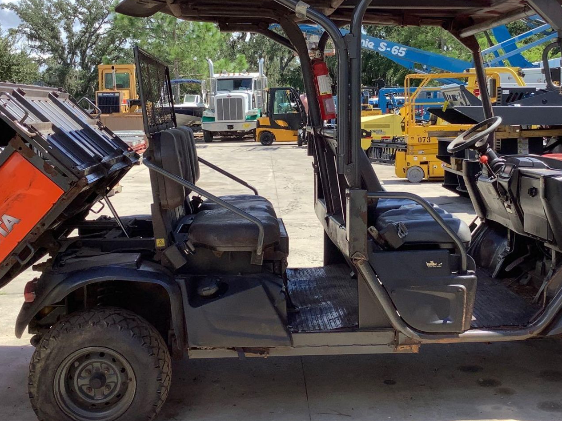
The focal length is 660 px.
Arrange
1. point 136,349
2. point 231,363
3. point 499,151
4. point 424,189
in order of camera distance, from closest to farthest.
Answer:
point 136,349 → point 231,363 → point 499,151 → point 424,189

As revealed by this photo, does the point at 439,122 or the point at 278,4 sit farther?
the point at 439,122

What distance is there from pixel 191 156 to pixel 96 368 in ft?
5.05

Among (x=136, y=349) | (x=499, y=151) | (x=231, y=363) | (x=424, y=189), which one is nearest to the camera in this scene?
(x=136, y=349)

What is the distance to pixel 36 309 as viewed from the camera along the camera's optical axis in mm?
3648

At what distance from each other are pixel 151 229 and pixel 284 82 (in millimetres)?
43390

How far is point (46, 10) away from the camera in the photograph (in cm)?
4579

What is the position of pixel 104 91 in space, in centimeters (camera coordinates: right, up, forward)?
(-757, 514, 2872)

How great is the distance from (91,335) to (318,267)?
6.39 ft

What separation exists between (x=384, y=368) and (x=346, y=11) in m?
2.42

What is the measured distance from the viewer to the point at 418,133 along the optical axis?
13969 mm

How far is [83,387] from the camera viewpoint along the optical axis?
3.65 meters

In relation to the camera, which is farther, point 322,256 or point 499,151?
point 499,151

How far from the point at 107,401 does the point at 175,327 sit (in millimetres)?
529

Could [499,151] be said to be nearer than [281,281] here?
No

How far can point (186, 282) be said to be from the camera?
12.2ft

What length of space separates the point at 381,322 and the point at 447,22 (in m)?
2.31

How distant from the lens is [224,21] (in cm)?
455

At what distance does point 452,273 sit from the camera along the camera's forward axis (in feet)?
12.1

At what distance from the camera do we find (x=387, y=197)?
11.5 ft

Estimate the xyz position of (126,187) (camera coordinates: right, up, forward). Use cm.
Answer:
(-318, 49, 1378)

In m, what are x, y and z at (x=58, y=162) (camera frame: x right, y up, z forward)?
(-1.11, 0.24, 3.37)

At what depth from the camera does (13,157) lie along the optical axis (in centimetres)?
339
